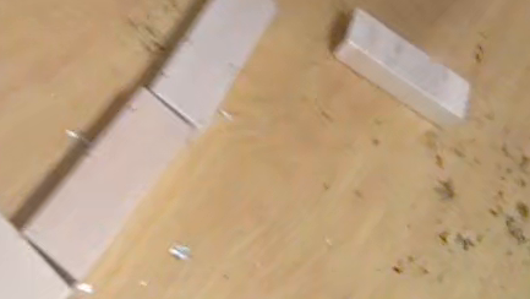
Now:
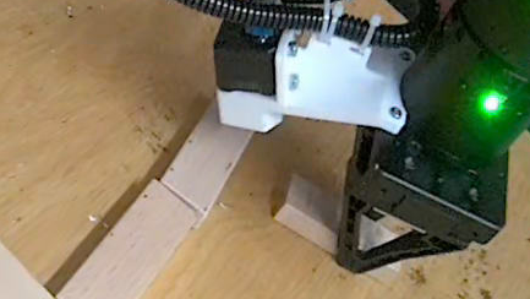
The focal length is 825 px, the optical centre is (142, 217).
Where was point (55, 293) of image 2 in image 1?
[22, 227]
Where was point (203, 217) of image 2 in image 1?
[199, 130]
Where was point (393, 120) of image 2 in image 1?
moved
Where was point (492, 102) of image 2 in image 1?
moved
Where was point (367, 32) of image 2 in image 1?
moved
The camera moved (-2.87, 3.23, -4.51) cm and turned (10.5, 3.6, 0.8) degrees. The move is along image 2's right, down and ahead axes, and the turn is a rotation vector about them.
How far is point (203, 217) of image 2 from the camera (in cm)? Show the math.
Same point in image 1: (199, 130)
Lens distortion: small, but non-square pixels can throw off triangulation
Depth ~ 42.2 cm
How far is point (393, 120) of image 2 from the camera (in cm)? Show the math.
Same point in image 1: it moved, so can't triangulate
Depth ~ 37.6 cm
